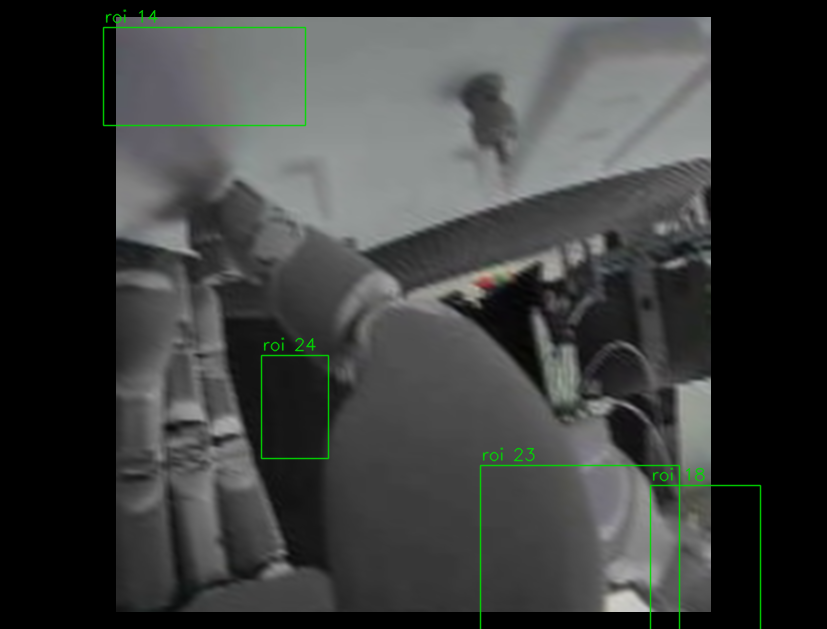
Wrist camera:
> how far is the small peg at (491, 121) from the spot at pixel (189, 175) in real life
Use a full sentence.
The small peg at (491, 121) lies at a distance from the spot at pixel (189, 175) of about 92 mm.
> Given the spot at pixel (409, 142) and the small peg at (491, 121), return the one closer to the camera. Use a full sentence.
Of the small peg at (491, 121) and the spot at pixel (409, 142), the one nearer the lens is the small peg at (491, 121).
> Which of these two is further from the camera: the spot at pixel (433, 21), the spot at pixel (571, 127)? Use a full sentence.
Of the spot at pixel (433, 21) and the spot at pixel (571, 127), the one with the larger depth is the spot at pixel (571, 127).
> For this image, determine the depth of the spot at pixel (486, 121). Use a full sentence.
The spot at pixel (486, 121) sits 106 mm from the camera.
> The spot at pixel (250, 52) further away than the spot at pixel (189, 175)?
no
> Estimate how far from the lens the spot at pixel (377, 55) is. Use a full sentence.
In camera coordinates, the spot at pixel (377, 55) has a depth of 82 mm.
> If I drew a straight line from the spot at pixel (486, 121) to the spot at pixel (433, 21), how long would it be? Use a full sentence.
The straight-line distance between the spot at pixel (486, 121) and the spot at pixel (433, 21) is 34 mm.
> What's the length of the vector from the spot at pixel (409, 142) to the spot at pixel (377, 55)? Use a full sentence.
The 3D distance between the spot at pixel (409, 142) and the spot at pixel (377, 55) comes to 50 mm.
